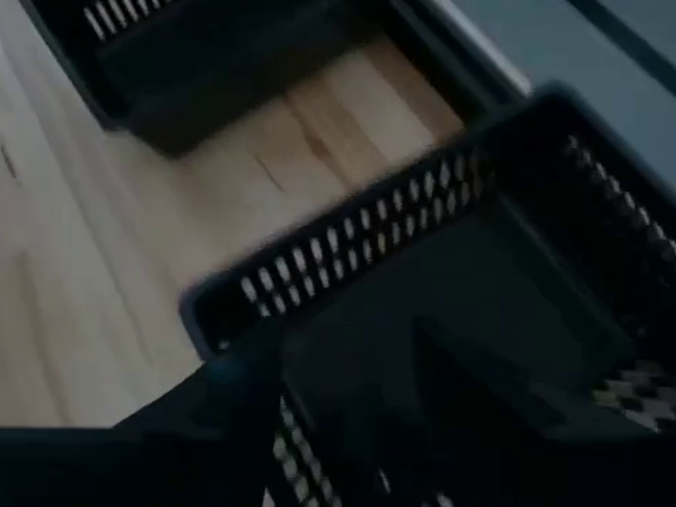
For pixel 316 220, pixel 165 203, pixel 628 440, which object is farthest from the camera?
pixel 165 203

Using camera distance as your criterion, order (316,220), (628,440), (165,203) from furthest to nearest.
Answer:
(165,203), (316,220), (628,440)

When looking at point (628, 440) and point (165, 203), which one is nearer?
point (628, 440)

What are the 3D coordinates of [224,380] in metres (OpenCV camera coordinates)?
(-0.018, 0.020, 0.070)

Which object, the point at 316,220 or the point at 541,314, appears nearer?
the point at 316,220

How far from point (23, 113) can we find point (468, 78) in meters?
0.23

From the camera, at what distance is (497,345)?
19.3 centimetres

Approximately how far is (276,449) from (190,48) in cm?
21.1

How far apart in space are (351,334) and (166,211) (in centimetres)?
10.4

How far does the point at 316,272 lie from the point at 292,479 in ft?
0.24

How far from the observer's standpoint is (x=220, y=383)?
69 mm

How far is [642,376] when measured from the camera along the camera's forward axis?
0.17m

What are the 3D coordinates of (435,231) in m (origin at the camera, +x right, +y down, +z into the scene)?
(0.042, -0.010, 0.205)

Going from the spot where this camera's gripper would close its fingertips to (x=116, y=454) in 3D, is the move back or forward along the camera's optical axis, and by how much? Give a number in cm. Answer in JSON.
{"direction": "back", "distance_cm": 7.5}

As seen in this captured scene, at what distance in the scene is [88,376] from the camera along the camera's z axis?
0.618 feet

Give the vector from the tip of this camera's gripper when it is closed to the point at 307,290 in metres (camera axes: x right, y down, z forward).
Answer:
(-0.014, -0.004, 0.072)

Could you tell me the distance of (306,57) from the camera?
0.21 meters

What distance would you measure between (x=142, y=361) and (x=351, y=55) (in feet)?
0.59

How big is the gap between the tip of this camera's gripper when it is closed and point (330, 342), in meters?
0.08

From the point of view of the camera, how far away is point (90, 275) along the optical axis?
8.00 inches

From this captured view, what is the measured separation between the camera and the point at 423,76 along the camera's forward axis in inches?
9.32

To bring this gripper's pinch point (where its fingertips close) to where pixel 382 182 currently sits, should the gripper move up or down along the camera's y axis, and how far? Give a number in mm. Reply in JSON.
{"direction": "up", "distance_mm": 43}

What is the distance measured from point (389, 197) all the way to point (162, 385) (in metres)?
0.12

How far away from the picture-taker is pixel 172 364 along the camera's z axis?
190 mm

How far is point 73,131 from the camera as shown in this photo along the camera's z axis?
0.23m

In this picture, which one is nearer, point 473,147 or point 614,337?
point 473,147

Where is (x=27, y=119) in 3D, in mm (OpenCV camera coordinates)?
(-166, -72, 232)
